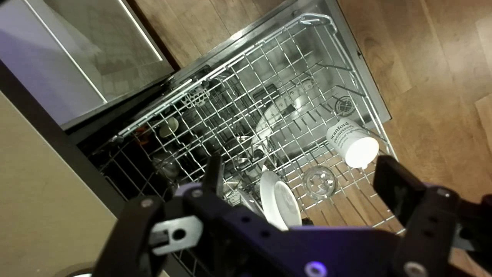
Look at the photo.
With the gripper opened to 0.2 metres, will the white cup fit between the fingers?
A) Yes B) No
A
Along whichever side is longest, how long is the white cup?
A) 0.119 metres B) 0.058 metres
A
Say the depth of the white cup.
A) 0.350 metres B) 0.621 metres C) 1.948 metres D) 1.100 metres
B
